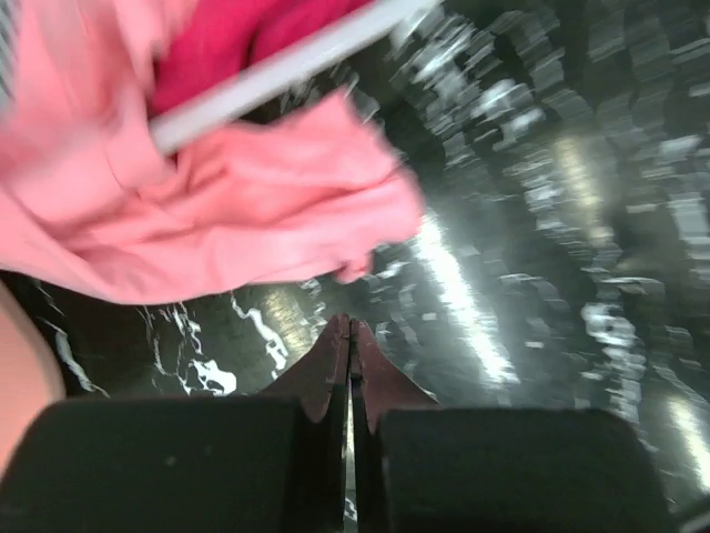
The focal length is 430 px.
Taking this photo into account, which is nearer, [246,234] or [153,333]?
[246,234]

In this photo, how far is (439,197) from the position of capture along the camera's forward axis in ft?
1.088

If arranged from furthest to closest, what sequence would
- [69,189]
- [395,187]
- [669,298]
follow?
[669,298], [395,187], [69,189]

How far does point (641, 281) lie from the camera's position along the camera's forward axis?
0.349 meters

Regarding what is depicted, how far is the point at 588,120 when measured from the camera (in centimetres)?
33.1

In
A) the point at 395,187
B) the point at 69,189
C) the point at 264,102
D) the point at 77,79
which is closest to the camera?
the point at 69,189

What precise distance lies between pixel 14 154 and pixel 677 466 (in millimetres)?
529

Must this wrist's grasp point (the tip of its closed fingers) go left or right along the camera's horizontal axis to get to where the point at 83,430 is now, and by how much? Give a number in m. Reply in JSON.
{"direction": "left", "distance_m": 0.018}

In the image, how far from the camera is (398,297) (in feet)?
1.114

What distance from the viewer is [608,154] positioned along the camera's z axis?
0.335 meters

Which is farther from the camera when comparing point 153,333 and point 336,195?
point 153,333

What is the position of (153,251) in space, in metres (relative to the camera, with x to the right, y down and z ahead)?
(-0.115, -0.011, 0.244)

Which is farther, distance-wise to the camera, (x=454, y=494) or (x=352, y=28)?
(x=352, y=28)

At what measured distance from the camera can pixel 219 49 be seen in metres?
0.225

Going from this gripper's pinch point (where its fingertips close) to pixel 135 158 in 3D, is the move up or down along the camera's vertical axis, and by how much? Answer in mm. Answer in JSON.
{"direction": "up", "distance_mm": 75}

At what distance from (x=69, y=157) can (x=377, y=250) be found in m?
0.204

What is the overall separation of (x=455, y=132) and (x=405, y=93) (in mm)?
47

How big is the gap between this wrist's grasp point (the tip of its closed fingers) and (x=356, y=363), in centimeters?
5.0

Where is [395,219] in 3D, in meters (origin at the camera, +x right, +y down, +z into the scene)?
(0.026, -0.035, 0.294)

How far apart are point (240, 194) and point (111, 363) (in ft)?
0.590

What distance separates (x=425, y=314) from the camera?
0.342 m

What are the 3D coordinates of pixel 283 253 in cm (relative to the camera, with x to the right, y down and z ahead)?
(-4.6, -1.1, 27.2)

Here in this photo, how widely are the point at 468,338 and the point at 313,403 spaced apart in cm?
29.0

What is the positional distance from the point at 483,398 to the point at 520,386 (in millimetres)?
33

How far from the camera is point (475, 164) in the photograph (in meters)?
0.330

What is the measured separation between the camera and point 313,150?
0.889 ft

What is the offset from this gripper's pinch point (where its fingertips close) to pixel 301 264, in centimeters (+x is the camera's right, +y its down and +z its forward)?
(-3.5, -2.3, 13.9)
